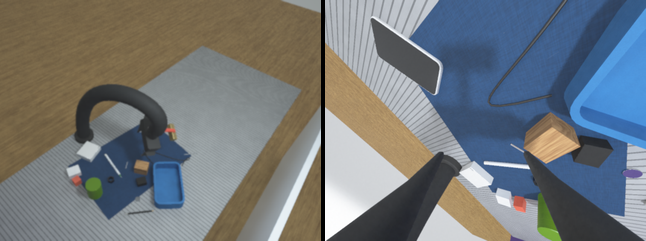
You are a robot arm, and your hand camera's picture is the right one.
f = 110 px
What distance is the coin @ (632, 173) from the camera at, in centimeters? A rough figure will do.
17 cm.

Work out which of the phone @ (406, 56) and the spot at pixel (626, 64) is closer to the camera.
The spot at pixel (626, 64).

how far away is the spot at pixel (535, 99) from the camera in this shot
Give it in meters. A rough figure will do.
0.17 m.

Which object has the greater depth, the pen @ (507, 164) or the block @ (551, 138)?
The pen.

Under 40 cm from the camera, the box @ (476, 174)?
Yes.

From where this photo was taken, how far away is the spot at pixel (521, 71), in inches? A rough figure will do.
6 in.

